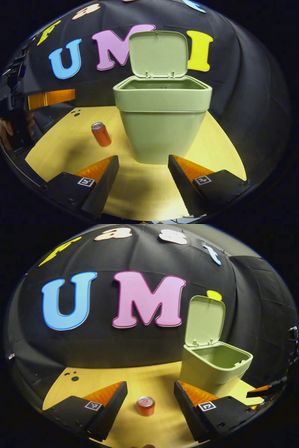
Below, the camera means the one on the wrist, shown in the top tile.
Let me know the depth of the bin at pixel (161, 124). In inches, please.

It's 7.6 inches away.

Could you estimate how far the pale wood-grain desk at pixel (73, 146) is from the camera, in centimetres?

The pale wood-grain desk at pixel (73, 146) sits about 37.4 centimetres away.

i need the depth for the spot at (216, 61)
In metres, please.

It's 0.409 metres away.

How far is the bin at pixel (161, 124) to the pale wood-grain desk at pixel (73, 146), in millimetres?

481 millimetres

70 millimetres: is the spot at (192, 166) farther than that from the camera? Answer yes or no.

Yes.

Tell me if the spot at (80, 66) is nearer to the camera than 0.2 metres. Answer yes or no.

No.

